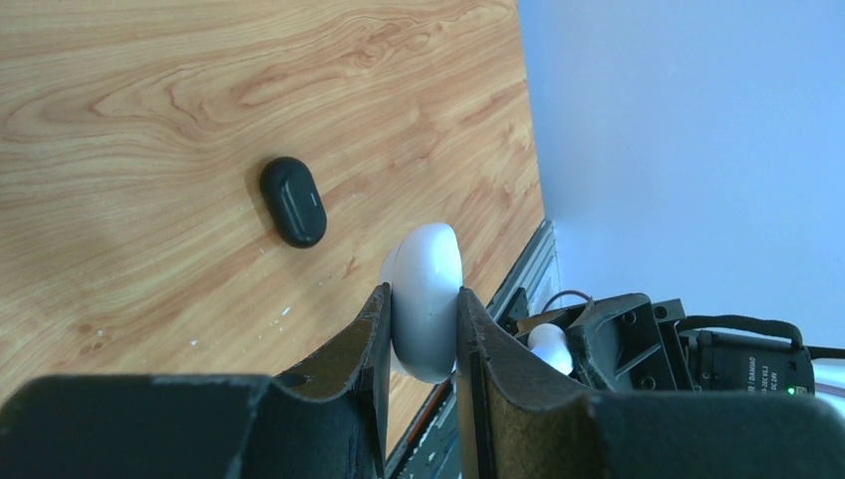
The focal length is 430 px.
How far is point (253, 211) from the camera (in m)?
0.294
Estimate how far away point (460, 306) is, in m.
0.127
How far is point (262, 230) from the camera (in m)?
0.300
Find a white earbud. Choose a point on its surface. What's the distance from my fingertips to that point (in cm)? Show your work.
Where the fingertips would meet: at (426, 294), depth ≈ 14.9 cm
White earbud: at (547, 338), depth ≈ 14.6 cm
Forward = object depth − fingertip depth = 14.6 − 14.9 = -0.3 cm
Right of the fingertips ≈ 4.1 cm
Down from the fingertips ≈ 1.5 cm
Distance = √(forward² + right² + down²) = √((-0.3)² + 4.1² + 1.5²) = 4.4 cm
